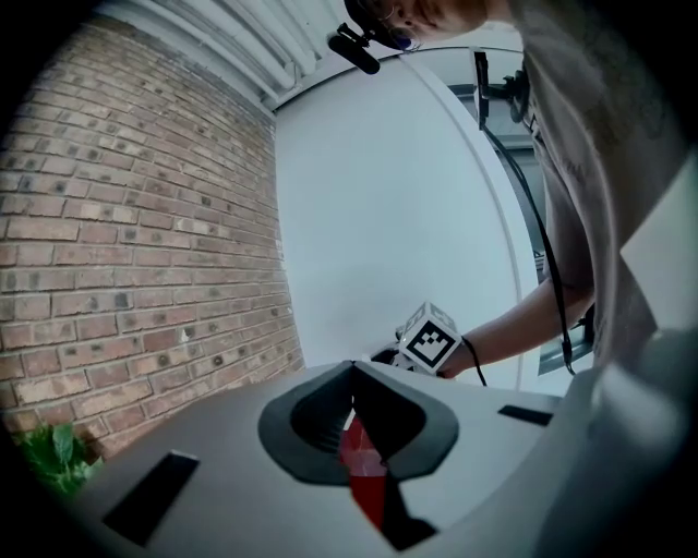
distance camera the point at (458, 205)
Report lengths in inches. 22 inches, roughly.
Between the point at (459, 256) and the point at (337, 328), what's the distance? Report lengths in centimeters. Close to 62 centimeters.
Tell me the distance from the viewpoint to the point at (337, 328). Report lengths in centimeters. Estimated at 77 centimeters.
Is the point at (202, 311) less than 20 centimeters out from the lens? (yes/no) no
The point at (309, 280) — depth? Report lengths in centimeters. 82 centimeters.
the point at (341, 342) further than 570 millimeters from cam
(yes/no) yes
